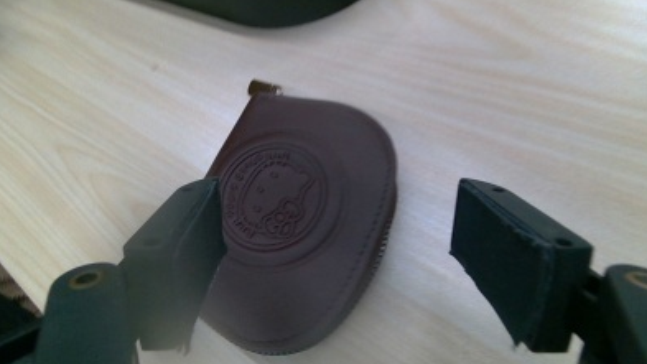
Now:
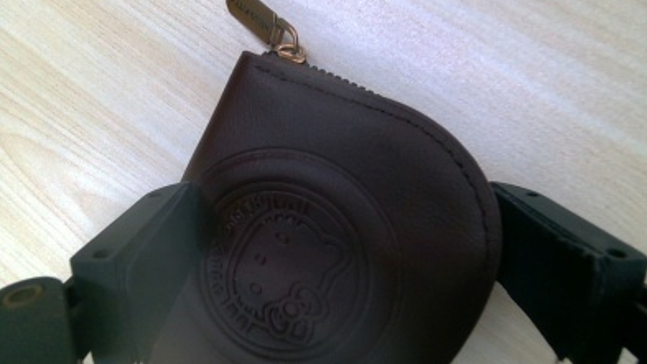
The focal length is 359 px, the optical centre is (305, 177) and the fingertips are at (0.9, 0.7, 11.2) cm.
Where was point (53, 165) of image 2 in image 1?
[121, 188]
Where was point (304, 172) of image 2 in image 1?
[287, 137]
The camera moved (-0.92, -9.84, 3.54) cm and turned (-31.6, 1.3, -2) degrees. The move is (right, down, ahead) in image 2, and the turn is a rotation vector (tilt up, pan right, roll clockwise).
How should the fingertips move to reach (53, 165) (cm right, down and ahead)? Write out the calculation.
Match in image 1: (121, 188)
Lens distortion: small
Without the rotation = (121, 188) rotated by (31.6, -1.3, 2) degrees = (84, -39)
Shift in y = -39 − 165 = -204 px
Pixels from centre = -39 − 177 = -216 px
Depth = (focal length × move down − pixels from centre × move ahead) ÷ shift = (359 × (-9.84) − (-216) × 3.54) ÷ (-204) = (-3532.56 − (-764.64)) ÷ (-204) = -2767.92 ÷ (-204) = 13.6 cm
Right of the camera = (x − centre x) × depth ÷ focal length = (53 − 305) × 13.6 ÷ 359 = -9.5 cm
Down from the camera = (y − centre y) × depth ÷ focal length = (165 − 177) × 13.6 ÷ 359 = -0.5 cm
Offset = (right, down, depth) − fingertips = (-9.5, -0.5, 13.6) − (0.9, 0.7, 11.2) = (-10.4, -1.2, 2.4) cm
Is that point where the fingertips would close? no
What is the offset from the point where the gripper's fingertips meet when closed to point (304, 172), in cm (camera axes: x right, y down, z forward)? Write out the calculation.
Match in image 1: (287, 137)
Lens distortion: small
Without the rotation = (287, 137) rotated by (31.6, -1.3, 2) degrees = (279, -104)
Shift in y = -104 − 172 = -276 px
Pixels from centre = -104 − 177 = -281 px
Depth = (focal length × move down − pixels from centre × move ahead) ÷ shift = (359 × (-9.84) − (-281) × 3.54) ÷ (-276) = (-3532.56 − (-994.74)) ÷ (-276) = -2537.82 ÷ (-276) = 9.2 cm
Right of the camera = (x − centre x) × depth ÷ focal length = (304 − 305) × 9.2 ÷ 359 = 0.0 cm
Down from the camera = (y − centre y) × depth ÷ focal length = (172 − 177) × 9.2 ÷ 359 = -0.1 cm
Offset = (right, down, depth) − fingertips = (0.0, -0.1, 9.2) − (0.9, 0.7, 11.2) = (-0.9, -0.8, -2.0) cm
Is that point where the fingertips would close? maybe
